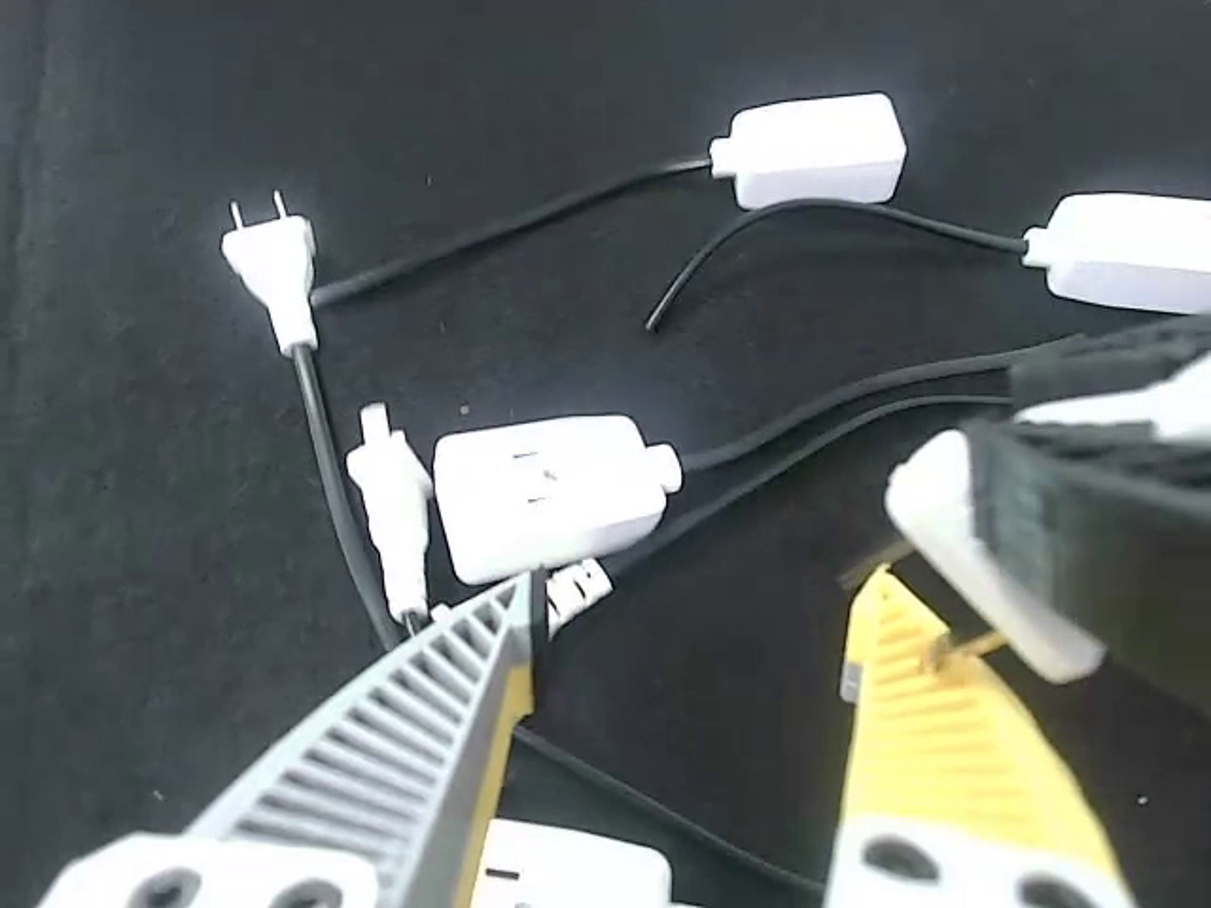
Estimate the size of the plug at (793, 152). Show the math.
Actual size ≈ 5.7 cm
Edge pixels: (712, 157), (905, 146)
Size in the image = sqrt((905 - 712)^2 + (157 - 146)^2) = 193 px
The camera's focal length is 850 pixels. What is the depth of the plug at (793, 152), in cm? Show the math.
Depth = focal length * actual size / size in the image = 850 * 5.7 / 193 = 25.1 cm
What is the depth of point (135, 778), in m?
0.166
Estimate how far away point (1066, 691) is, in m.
0.185
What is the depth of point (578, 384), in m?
0.223
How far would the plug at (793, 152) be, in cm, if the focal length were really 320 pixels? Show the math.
Depth = focal length * actual size / size in the image = 320 * 5.7 / 193 = 9.5 cm
